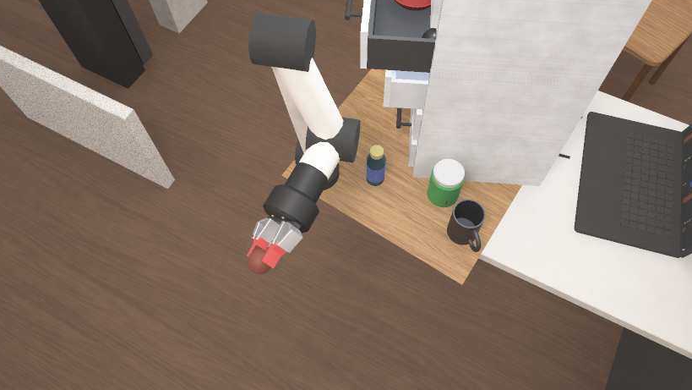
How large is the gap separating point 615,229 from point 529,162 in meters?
0.249

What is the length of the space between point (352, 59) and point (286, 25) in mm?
1874

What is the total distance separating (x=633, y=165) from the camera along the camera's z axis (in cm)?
130.6

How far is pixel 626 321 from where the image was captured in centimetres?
114.7

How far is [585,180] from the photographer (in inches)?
50.77

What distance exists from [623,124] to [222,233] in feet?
4.835

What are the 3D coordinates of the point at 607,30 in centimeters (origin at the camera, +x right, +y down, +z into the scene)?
(40.9, -25.7, 85.9)

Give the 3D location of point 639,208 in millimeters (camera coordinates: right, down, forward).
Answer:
(668, 31, 1253)

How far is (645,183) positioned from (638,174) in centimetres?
2.6

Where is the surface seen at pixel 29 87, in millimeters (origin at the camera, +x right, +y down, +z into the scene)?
(-1184, -401, 2093)

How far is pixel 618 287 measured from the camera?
118.0cm

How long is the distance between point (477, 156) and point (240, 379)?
47.75 inches

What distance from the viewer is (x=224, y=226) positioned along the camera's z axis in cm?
220.6

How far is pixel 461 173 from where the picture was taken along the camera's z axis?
3.920 feet

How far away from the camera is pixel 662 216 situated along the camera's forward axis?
4.073 ft

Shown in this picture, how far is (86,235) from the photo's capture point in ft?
7.208

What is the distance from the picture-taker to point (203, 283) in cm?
209.6
